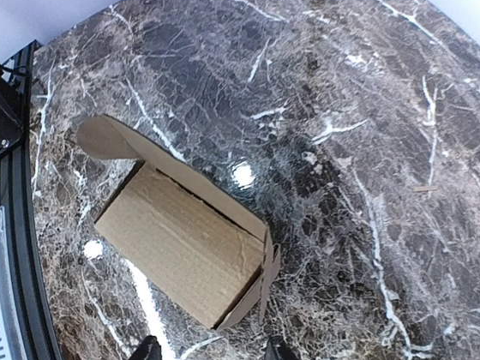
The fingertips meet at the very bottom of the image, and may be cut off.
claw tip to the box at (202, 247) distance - 8.1 centimeters
